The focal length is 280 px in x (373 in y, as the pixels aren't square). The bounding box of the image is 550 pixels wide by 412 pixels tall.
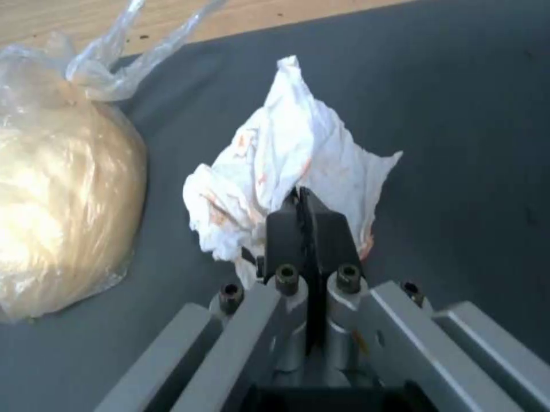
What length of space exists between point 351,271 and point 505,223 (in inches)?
2.86

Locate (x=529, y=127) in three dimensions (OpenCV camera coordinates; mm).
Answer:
(118, -26, 128)

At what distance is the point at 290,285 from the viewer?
88 millimetres

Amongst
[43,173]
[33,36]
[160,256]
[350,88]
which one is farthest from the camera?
[33,36]

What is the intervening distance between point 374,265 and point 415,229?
2.2 centimetres

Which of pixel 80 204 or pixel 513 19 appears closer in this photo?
pixel 80 204

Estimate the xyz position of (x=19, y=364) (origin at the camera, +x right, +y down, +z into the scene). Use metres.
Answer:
(-0.112, 0.053, 0.121)

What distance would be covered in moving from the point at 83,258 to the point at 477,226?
0.163 meters

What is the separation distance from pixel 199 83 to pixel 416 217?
0.137 meters

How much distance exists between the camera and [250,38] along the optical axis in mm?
187

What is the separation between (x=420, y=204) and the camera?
0.121 metres

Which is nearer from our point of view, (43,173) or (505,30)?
(43,173)

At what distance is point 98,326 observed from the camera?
122mm

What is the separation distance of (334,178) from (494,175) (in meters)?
0.070

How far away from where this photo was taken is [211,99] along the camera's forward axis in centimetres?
16.8

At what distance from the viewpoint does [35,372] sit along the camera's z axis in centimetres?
11.8

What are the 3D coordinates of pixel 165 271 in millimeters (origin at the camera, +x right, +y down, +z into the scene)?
(-50, 23, 127)

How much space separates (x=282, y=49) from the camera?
0.579 ft

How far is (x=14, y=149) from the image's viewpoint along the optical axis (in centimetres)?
10.3

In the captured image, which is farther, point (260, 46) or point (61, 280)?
point (260, 46)

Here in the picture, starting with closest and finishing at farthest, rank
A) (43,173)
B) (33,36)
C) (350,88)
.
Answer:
(43,173)
(350,88)
(33,36)

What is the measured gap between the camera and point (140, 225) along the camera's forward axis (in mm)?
139
